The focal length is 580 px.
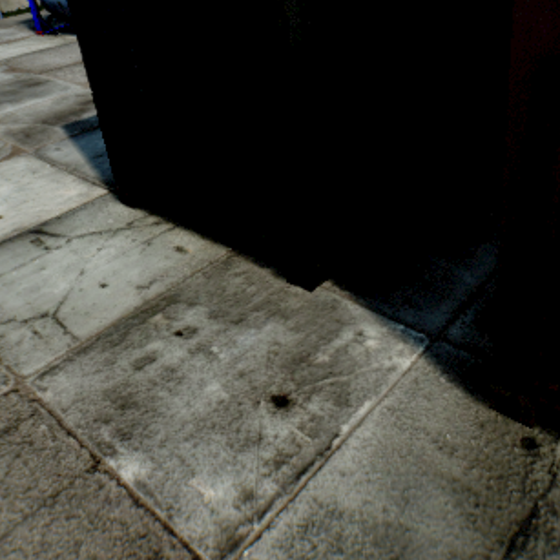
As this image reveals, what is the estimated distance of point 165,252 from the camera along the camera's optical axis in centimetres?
516

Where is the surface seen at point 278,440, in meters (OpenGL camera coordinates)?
(0.00, -0.84, -3.44)

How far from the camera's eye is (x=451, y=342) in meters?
3.86

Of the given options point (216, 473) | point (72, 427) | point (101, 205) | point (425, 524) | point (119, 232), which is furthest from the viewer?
point (101, 205)

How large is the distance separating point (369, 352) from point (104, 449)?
1651 mm

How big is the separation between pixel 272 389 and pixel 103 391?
3.54ft

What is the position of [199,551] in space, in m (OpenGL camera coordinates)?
(-0.36, -1.21, -3.01)

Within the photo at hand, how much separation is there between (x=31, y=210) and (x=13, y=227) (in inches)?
12.8

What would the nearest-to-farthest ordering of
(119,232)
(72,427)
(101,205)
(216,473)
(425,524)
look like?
1. (425,524)
2. (216,473)
3. (72,427)
4. (119,232)
5. (101,205)

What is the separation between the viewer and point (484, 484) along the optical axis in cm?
306

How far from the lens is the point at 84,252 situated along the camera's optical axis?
532 cm

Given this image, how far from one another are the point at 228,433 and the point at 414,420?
3.44 feet

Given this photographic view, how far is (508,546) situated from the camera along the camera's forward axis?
9.23 feet

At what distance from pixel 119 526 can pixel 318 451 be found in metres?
1.04

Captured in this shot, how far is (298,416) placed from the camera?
355 cm

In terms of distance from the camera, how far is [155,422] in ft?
12.0

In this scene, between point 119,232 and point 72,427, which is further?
point 119,232

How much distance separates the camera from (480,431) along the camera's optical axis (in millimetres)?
3299

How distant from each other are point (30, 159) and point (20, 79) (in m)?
4.46

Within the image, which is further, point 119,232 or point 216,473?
point 119,232

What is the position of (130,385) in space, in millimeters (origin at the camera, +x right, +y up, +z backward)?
(-928, -619, -3926)

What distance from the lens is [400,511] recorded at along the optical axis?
3.01m
